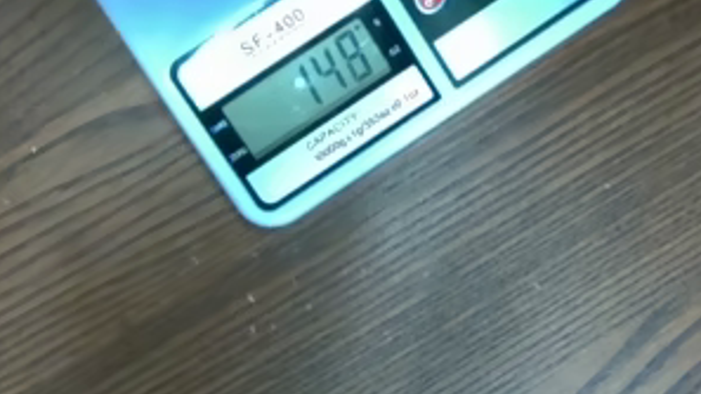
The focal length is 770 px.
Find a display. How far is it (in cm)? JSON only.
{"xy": [338, 67], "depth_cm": 24.7}
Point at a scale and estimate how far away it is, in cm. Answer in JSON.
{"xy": [329, 15], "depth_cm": 24.3}
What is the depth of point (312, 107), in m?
0.248
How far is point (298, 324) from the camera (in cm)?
26.3
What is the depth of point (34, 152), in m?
0.258
